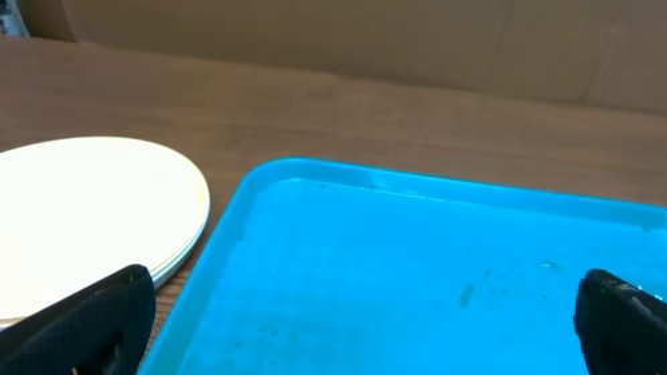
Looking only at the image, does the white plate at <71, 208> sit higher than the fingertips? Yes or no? yes
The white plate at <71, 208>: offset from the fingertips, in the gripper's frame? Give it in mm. left by 221mm, then down by 120mm, then forward by 195mm
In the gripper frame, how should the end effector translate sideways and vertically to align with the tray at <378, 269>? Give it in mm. right by 9mm, then down by 151mm
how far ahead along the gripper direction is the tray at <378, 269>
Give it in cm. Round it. 17cm
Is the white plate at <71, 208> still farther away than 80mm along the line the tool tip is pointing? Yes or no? yes
